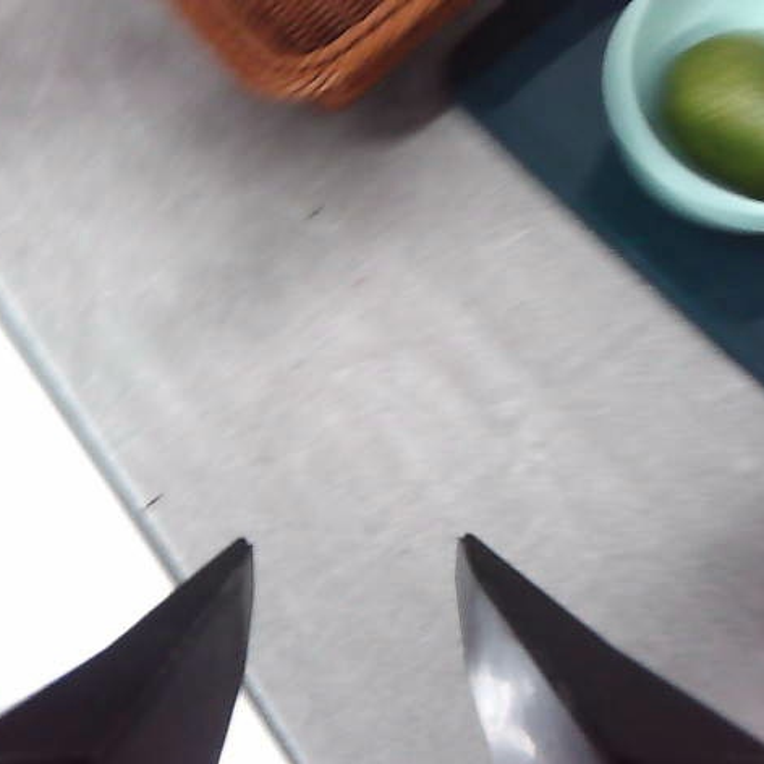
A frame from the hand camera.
Operator: The bowl near (646, 122) is the target. How far do I shift sideways and vertically to align, in centimetres? Roughly is fine.
Robot: 12 cm right, 6 cm up
Operator: Gripper needs to go left or right to reach the olive-green avocado near (755, 114)?
Robot: right
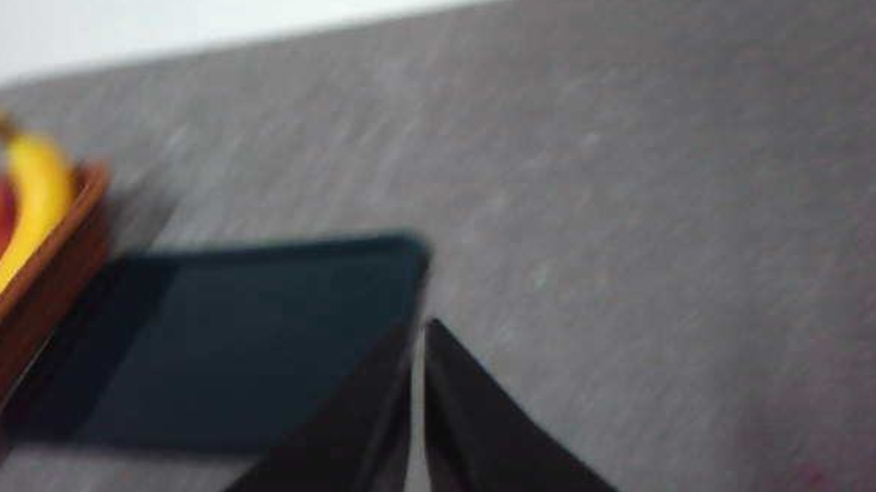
Operator: The dark flat tray near (222, 348) is the target. How far do I shift sideways and vertically to align, in centimetres? Roughly is fine.
Robot: 12 cm left, 18 cm down
